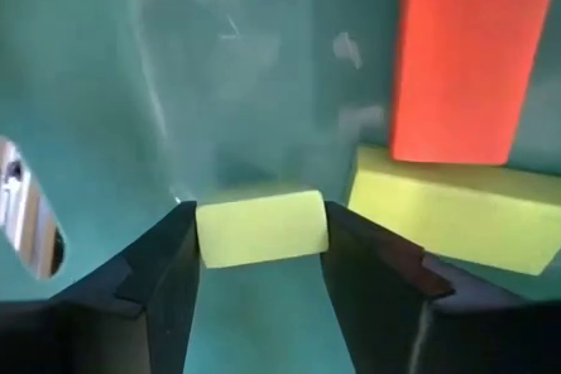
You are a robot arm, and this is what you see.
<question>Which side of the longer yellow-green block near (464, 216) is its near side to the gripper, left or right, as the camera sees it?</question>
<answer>Left.</answer>
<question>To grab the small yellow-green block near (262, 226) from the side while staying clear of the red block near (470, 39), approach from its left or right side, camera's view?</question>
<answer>Left.</answer>
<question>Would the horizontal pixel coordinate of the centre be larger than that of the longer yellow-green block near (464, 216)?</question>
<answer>No.</answer>
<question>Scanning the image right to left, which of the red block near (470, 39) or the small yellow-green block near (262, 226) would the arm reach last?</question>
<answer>The small yellow-green block.</answer>
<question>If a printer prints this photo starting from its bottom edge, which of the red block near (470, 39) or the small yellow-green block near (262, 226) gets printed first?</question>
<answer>The small yellow-green block.</answer>
